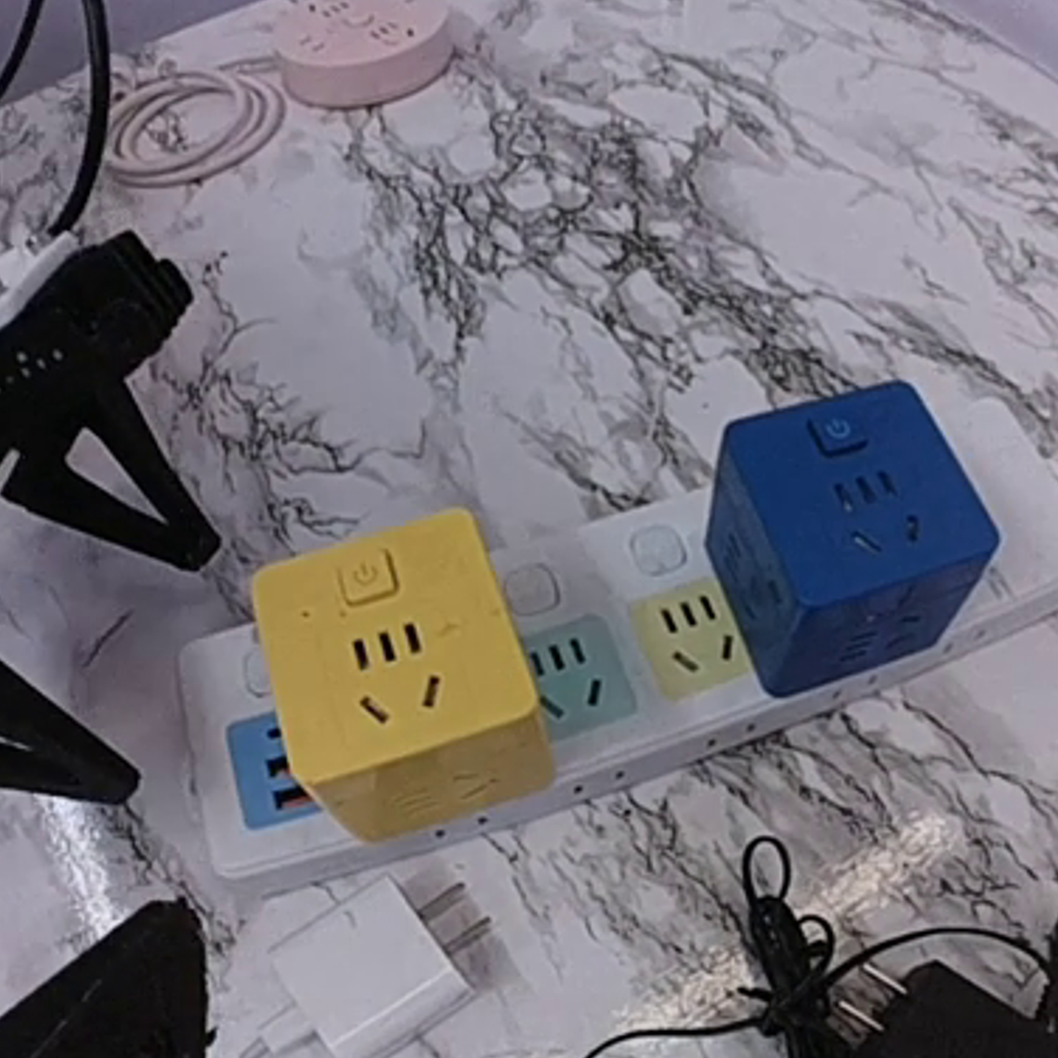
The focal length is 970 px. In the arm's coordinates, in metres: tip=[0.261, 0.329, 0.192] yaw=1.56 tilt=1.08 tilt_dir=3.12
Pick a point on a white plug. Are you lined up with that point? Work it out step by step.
White plug: at (372, 966)
Where the gripper would land if lowered vertically: (604, 1040)
Gap right in the picture ≈ -0.061 m
Gap up in the picture ≈ 0.016 m
Picture right, in the arm's axes = (cos(yaw), sin(yaw)) = (cos(1.56), sin(1.56)) = (0.011, 1.000)
Picture up, in the arm's axes = (-sin(yaw), cos(yaw)) = (-1.000, 0.011)
Move = gap right * picture right + gap up * picture up = -0.061 * (0.011, 1.000) + 0.016 * (-1.000, 0.011) = (-0.017, -0.061) m
Target = tip + move = (0.261, 0.329) + (-0.017, -0.061) = (0.244, 0.268) m
Length of the move = sqrt((-0.017)^2 + (-0.061)^2) = 0.063 m
Lined up (within 0.02 m)? 0.063 >= 0.02, so no
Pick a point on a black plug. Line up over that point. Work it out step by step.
Black plug: at (955, 1050)
Where the gripper would land if lowered vertically: (604, 1040)
Gap right in the picture ≈ 0.094 m
Gap up in the picture ≈ -0.012 m
Picture right, in the arm's axes = (cos(yaw), sin(yaw)) = (cos(1.56), sin(1.56)) = (0.011, 1.000)
Picture up, in the arm's axes = (-sin(yaw), cos(yaw)) = (-1.000, 0.011)
Move = gap right * picture right + gap up * picture up = 0.094 * (0.011, 1.000) + (-0.012) * (-1.000, 0.011) = (0.013, 0.094) m
Target = tip + move = (0.261, 0.329) + (0.013, 0.094) = (0.274, 0.423) m
Length of the move = sqrt(0.013^2 + 0.094^2) = 0.095 m
Lined up before moving (within 0.02 m)? 0.095 >= 0.02, so no
